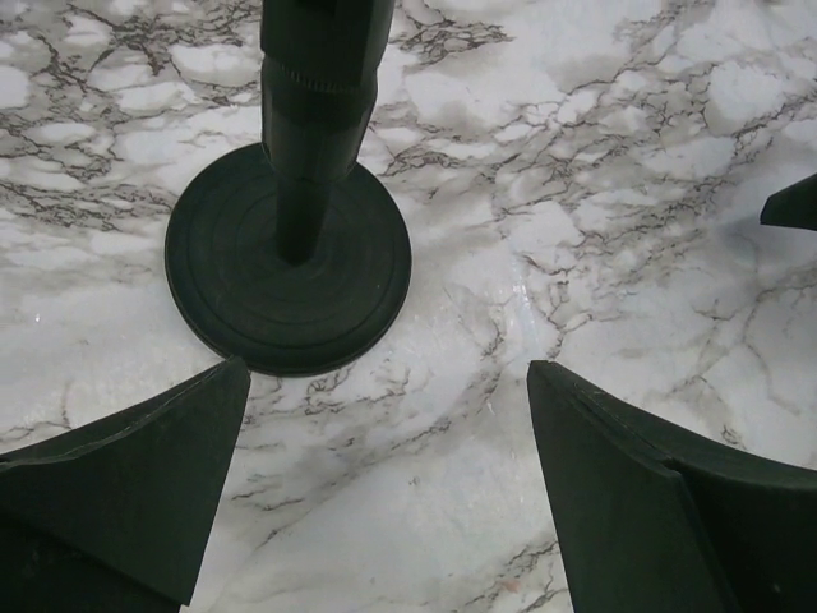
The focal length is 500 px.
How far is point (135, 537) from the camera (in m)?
0.088
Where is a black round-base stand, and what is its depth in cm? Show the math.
Location: (301, 319)
Opposite edges: (167, 239), (408, 289)
Size in the image = sqrt((408 - 167)^2 + (289 - 239)^2) = 246 px
Actual size ≈ 10.7 cm
Distance = focal length * actual size / size in the image = 500 * 10.7 / 246 = 21.7 cm
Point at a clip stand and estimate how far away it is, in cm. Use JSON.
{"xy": [287, 248], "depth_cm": 20.0}
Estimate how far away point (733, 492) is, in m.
0.058
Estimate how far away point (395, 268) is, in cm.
23.4
